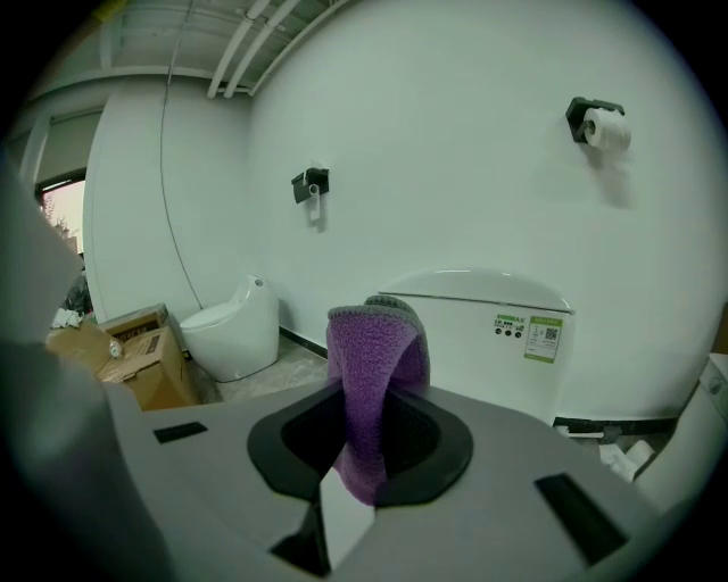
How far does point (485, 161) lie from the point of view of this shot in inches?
14.5
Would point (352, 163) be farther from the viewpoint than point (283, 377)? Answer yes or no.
No.
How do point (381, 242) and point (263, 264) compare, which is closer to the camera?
point (381, 242)
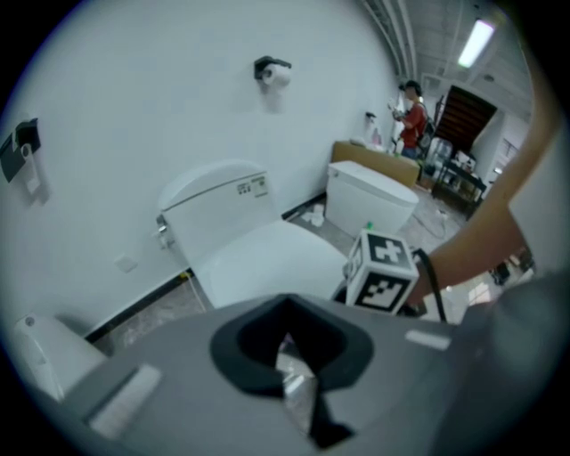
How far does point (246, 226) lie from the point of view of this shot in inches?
18.8
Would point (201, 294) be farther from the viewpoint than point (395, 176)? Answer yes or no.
No.
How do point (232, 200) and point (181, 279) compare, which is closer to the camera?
point (232, 200)
